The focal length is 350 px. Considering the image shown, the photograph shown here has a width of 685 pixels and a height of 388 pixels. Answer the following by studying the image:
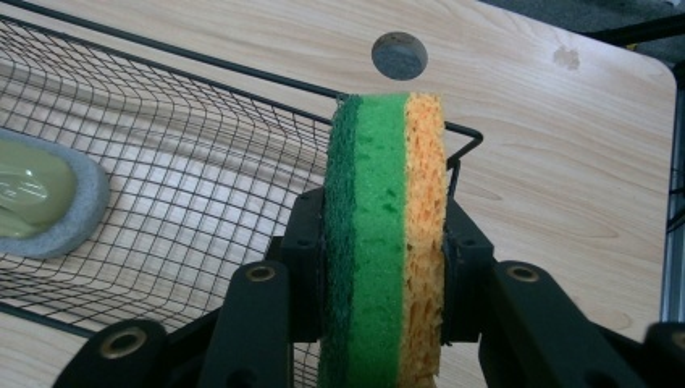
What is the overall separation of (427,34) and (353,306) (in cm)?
30.2

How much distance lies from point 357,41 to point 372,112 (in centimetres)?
25.5

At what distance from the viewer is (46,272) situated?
0.244 meters

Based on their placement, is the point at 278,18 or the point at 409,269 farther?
the point at 278,18

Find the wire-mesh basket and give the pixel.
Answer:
[201,185]

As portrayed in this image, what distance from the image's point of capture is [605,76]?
1.030 feet

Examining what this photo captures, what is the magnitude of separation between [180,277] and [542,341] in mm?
245

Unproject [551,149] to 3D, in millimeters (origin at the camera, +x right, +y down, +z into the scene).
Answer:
(176, -37, 293)

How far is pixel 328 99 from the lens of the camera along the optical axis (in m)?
0.290

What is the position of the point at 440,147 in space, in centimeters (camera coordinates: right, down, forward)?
(2.2, -1.0, 7.8)

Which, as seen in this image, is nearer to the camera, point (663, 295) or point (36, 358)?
point (36, 358)

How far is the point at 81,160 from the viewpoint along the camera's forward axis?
244 mm

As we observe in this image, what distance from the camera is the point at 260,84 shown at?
0.942 feet

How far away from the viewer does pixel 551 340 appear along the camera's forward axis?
5.4 centimetres

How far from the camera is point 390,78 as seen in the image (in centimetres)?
30.0

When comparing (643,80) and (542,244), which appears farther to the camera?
(643,80)

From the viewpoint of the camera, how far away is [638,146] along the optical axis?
0.979 feet

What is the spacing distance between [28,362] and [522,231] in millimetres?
359
